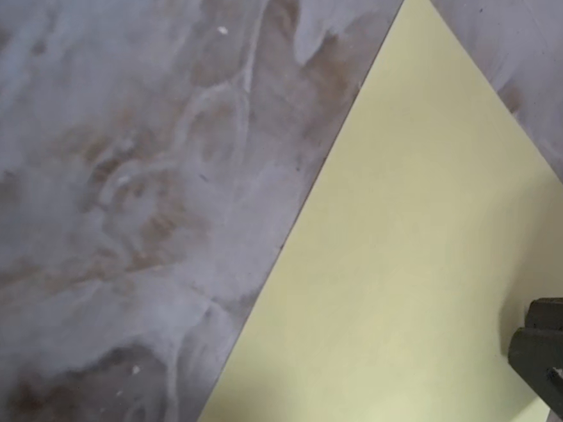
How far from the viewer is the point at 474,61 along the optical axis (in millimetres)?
148

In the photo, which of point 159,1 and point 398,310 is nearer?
point 159,1

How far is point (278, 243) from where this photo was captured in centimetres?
11.2

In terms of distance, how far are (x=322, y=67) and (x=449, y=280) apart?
0.08 metres

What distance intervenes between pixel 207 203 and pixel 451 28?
0.321 feet

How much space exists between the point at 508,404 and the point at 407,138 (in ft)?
0.35

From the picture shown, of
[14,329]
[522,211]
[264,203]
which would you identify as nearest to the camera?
[14,329]

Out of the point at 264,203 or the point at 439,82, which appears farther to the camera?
the point at 439,82

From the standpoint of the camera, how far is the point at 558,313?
0.15 meters

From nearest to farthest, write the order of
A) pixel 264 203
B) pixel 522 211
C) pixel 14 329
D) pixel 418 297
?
pixel 14 329
pixel 264 203
pixel 418 297
pixel 522 211

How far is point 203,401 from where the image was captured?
0.10m

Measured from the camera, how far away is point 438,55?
0.14 metres

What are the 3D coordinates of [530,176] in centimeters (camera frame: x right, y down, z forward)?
(9.8, -1.3, 16.1)

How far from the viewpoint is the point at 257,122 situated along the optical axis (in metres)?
0.11

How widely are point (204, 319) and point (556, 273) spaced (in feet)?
0.50

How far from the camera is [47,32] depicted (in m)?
0.09

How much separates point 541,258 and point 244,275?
129 mm

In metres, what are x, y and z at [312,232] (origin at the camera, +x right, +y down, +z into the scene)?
(0.009, 0.006, 0.117)

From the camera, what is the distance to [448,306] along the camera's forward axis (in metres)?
0.14

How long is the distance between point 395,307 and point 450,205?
39mm

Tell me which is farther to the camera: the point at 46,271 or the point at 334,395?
the point at 334,395

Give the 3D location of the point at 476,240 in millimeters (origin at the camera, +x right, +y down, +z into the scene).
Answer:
(70, 10, 147)

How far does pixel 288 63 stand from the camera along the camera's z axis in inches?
4.55
